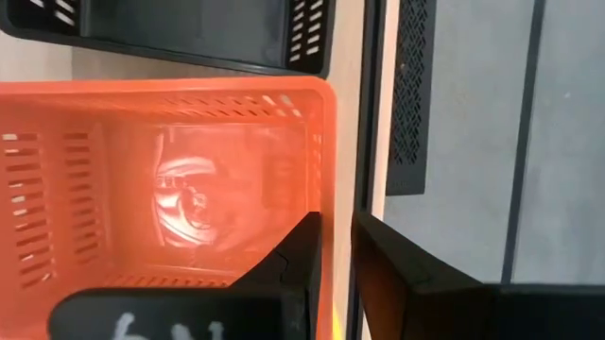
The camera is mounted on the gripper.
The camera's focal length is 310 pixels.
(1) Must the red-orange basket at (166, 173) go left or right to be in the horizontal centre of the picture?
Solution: right
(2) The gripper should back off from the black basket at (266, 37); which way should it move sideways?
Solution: right
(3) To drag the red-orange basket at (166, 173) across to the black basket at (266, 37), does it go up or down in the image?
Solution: up
